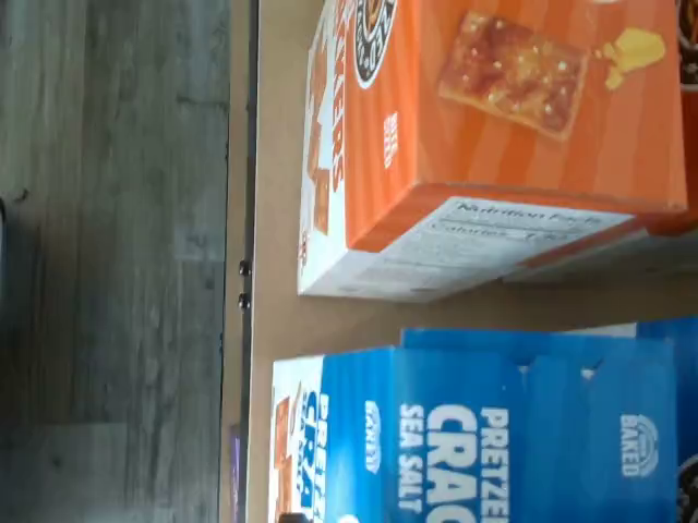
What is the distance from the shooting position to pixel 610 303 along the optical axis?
383 mm

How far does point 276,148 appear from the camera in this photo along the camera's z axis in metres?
0.363

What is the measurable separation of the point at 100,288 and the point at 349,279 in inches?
32.64

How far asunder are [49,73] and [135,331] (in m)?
0.435

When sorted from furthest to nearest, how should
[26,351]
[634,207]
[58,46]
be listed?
[58,46]
[26,351]
[634,207]

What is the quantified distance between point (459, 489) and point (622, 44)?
0.372 ft

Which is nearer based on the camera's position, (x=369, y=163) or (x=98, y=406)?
(x=369, y=163)

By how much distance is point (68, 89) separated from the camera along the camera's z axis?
105.4 cm

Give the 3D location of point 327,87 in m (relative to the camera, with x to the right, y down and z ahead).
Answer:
(-0.013, -0.077, 0.272)

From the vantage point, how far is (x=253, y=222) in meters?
0.368

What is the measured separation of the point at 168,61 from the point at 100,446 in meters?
0.622

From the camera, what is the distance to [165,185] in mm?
1062

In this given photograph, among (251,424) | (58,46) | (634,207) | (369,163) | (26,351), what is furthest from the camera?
(58,46)

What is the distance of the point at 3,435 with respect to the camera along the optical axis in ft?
3.122

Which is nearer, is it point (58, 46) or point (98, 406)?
point (98, 406)

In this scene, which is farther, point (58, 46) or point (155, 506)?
point (58, 46)

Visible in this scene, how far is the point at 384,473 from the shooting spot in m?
0.140

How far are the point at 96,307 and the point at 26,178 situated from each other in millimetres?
228

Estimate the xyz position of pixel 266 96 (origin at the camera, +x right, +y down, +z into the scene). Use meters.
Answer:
(-0.051, -0.098, 0.367)

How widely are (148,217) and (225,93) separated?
0.248 metres

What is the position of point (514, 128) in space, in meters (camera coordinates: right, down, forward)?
(0.036, -0.034, 0.153)

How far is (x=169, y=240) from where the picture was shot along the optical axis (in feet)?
3.441

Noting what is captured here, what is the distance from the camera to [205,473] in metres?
0.999
